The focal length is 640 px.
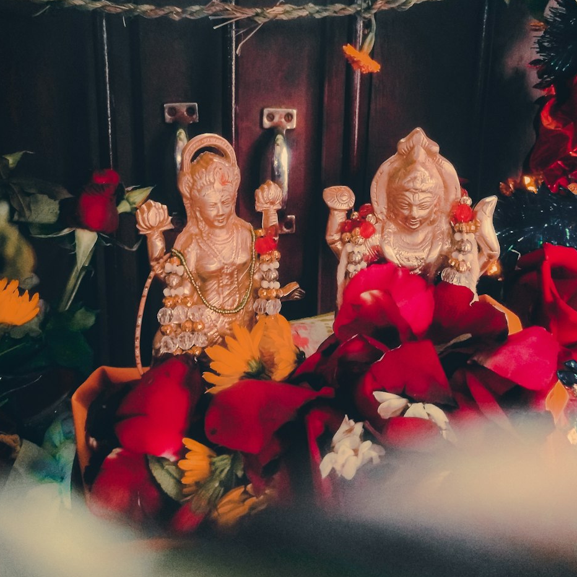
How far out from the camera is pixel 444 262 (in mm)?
588

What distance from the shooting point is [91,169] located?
1.70 feet

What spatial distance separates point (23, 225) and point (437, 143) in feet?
1.21

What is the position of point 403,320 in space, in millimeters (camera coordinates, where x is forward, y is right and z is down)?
(533, 96, 27)

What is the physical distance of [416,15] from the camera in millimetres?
576

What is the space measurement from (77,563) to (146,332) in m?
0.20

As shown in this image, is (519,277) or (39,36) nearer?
(39,36)

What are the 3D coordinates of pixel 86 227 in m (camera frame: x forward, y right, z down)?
(0.50, -0.16, -0.05)

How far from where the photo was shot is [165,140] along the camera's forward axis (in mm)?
534

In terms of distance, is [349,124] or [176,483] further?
[349,124]

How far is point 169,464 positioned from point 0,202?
24 cm

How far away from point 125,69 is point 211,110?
76mm

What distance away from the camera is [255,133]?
56 cm

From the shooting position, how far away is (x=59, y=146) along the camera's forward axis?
0.51 meters

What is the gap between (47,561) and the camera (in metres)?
0.47

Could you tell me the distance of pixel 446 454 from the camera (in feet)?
1.66

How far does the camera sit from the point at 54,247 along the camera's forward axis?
0.53 meters

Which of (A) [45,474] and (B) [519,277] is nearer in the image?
(A) [45,474]

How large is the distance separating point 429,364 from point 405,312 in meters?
0.05

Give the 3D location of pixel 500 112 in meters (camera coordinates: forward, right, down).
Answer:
(0.62, 0.20, -0.17)

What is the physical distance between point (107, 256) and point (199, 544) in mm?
248
